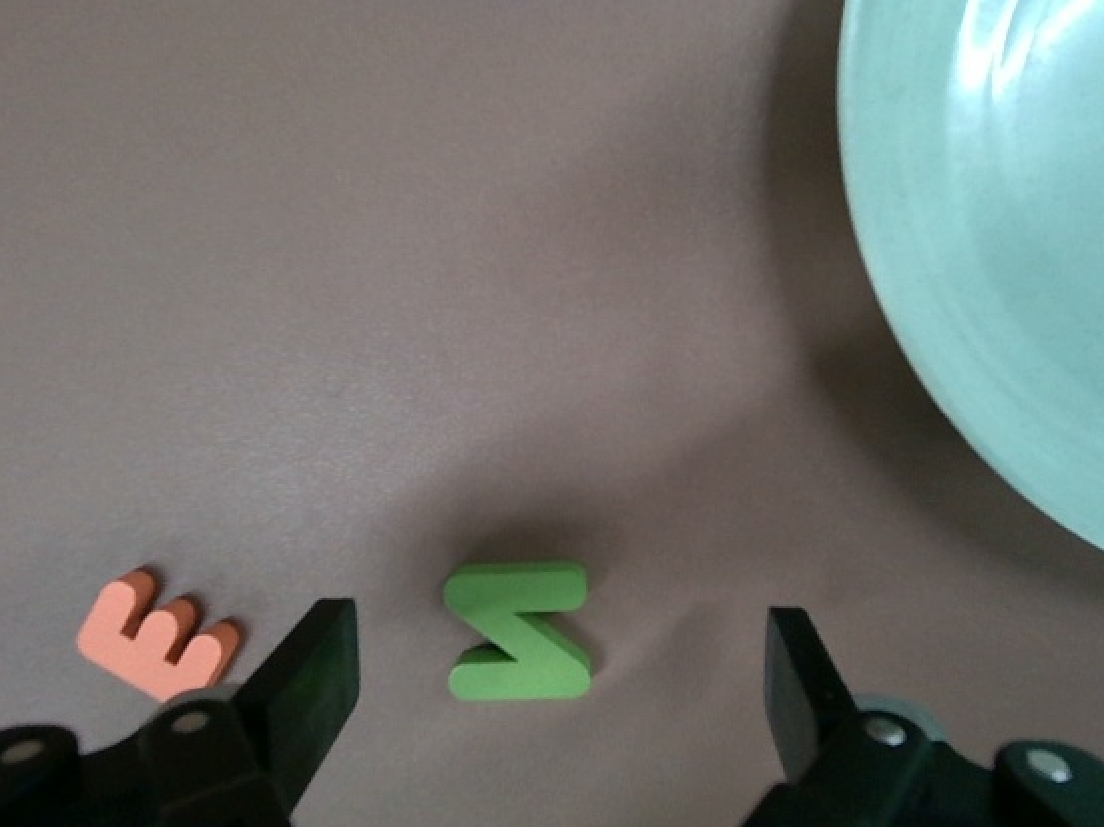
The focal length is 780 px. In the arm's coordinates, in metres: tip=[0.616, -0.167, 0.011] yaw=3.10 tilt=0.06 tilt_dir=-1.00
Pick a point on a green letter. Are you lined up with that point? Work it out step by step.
Green letter: at (531, 662)
Spot straight below the gripper: (567, 625)
Gap right in the picture: about -0.009 m
Gap up in the picture: about -0.007 m
Picture right, in the arm's axes = (cos(yaw), sin(yaw)) = (cos(3.10), sin(3.10)) = (-0.999, 0.042)
Picture up, in the arm's axes = (-sin(yaw), cos(yaw)) = (-0.042, -0.999)
Move = gap right * picture right + gap up * picture up = -0.009 * (-0.999, 0.042) + (-0.007) * (-0.042, -0.999) = (0.009, 0.007) m
Target = tip + move = (0.616, -0.167) + (0.009, 0.007) = (0.625, -0.160) m
Length of the move = sqrt(0.009^2 + 0.007^2) = 0.011 m
Lined up (within 0.02 m)? 0.011 < 0.02, so yes
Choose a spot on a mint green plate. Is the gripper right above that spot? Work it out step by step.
Mint green plate: at (1039, 60)
Spot straight below the gripper: (567, 625)
Gap right in the picture: about 0.104 m
Gap up in the picture: about 0.123 m
Picture right, in the arm's axes = (cos(yaw), sin(yaw)) = (cos(3.10), sin(3.10)) = (-0.999, 0.042)
Picture up, in the arm's axes = (-sin(yaw), cos(yaw)) = (-0.042, -0.999)
Move = gap right * picture right + gap up * picture up = 0.104 * (-0.999, 0.042) + 0.123 * (-0.042, -0.999) = (-0.109, -0.119) m
Target = tip + move = (0.616, -0.167) + (-0.109, -0.119) = (0.507, -0.286) m
Length of the move = sqrt((-0.109)^2 + (-0.119)^2) = 0.161 m
Lined up (within 0.02 m)? 0.161 >= 0.02, so no
